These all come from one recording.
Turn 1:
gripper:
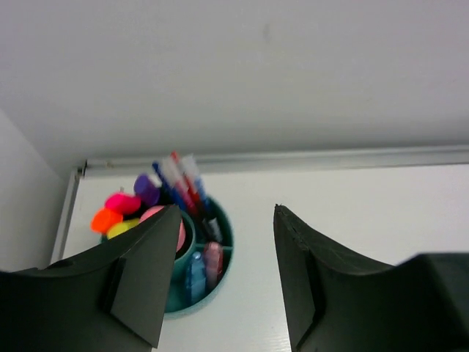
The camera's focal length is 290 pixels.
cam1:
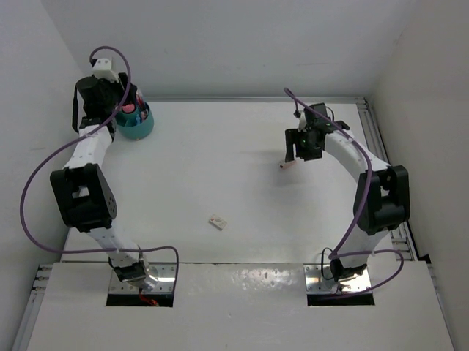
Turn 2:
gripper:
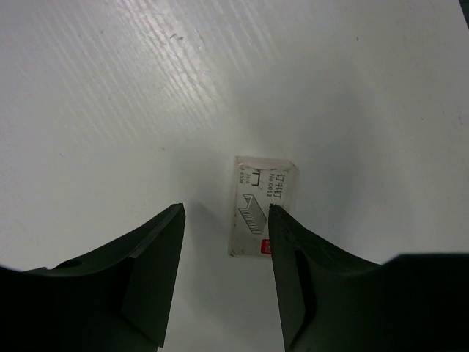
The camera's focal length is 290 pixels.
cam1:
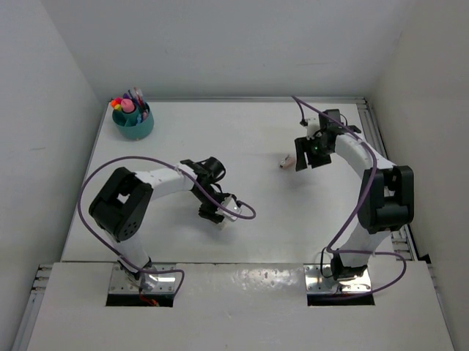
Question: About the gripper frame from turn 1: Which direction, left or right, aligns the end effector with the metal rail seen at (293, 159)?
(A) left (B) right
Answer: (B)

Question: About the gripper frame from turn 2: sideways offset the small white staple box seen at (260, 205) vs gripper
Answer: right 1.9 cm

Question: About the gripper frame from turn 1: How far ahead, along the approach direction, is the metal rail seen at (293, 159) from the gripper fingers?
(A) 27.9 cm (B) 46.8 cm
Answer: (A)

